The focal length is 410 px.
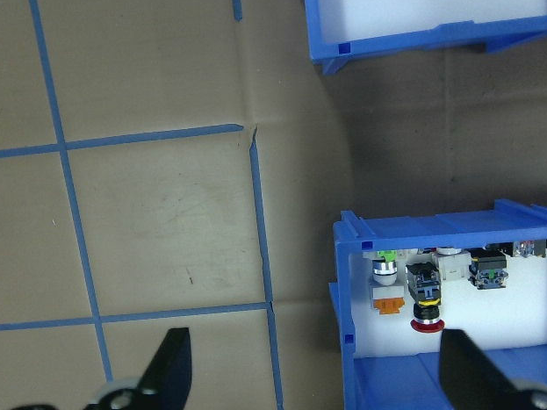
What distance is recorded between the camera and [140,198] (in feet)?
1.714

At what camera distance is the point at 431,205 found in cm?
50.8

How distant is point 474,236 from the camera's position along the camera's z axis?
0.373m

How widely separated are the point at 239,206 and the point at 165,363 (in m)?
0.404

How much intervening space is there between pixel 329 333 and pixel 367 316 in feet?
0.207

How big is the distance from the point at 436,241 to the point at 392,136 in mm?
166

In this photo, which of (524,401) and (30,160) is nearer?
(524,401)

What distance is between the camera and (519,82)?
474 mm

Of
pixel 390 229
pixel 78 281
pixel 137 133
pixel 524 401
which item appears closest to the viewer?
pixel 524 401

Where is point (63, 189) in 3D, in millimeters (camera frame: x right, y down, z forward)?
(-270, -20, 524)

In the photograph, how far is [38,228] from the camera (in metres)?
0.536

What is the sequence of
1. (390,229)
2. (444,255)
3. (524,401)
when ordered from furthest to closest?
(444,255) > (390,229) > (524,401)

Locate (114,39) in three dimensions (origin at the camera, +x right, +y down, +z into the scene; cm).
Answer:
(-18.9, -19.7, 48.5)

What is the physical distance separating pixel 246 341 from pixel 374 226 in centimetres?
24.4

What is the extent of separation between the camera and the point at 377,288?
0.471 metres

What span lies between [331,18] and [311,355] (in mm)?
430

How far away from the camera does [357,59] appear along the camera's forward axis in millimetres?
477

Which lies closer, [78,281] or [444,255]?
[444,255]

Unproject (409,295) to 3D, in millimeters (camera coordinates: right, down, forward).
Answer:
(170, 113, 507)

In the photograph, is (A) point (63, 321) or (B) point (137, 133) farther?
(A) point (63, 321)

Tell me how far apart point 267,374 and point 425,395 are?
0.215 meters

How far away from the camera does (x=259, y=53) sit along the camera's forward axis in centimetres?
48.1

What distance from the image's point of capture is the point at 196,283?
0.542m
